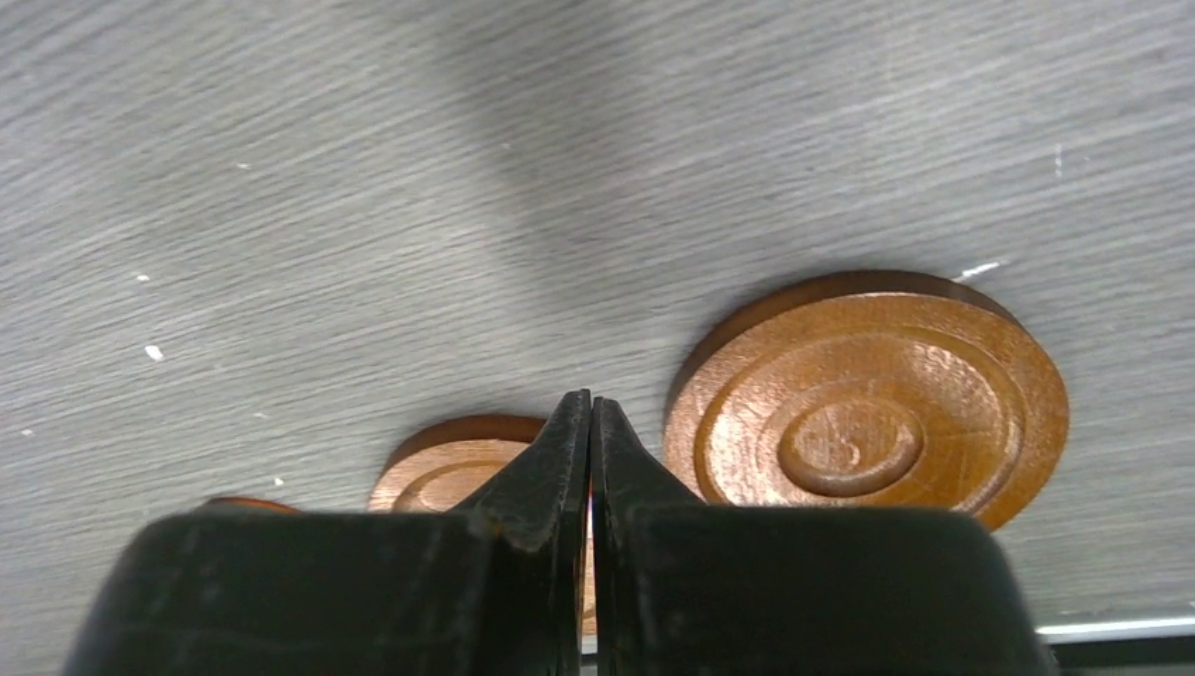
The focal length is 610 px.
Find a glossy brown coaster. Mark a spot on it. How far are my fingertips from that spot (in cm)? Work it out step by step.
Where the fingertips would meet: at (588, 409), depth ≈ 14.9 cm
Glossy brown coaster: at (868, 393), depth ≈ 16.5 cm
Ahead = object depth - fingertip depth = 16.5 - 14.9 = 1.6 cm
Right of the fingertips ≈ 7.6 cm
Down from the fingertips ≈ -0.2 cm
Straight-line distance = √(ahead² + right² + down²) = √(1.6² + 7.6² + (-0.2)²) = 7.8 cm
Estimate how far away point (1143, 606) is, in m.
0.215
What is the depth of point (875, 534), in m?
0.034
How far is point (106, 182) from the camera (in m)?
0.163
